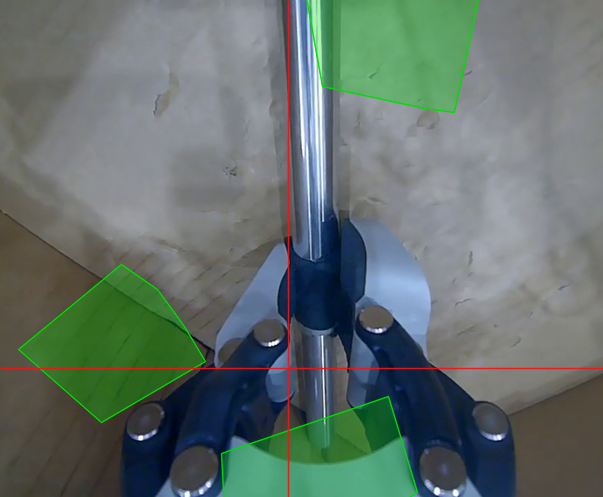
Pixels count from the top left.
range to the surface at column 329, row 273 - 0.13m
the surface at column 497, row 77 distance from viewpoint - 0.11m
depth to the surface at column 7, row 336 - 0.14m
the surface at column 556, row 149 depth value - 0.12m
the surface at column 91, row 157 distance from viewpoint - 0.14m
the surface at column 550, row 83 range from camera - 0.10m
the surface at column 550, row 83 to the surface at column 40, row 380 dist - 0.22m
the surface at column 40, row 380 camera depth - 0.14m
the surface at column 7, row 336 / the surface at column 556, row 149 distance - 0.23m
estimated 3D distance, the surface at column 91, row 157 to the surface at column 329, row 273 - 0.11m
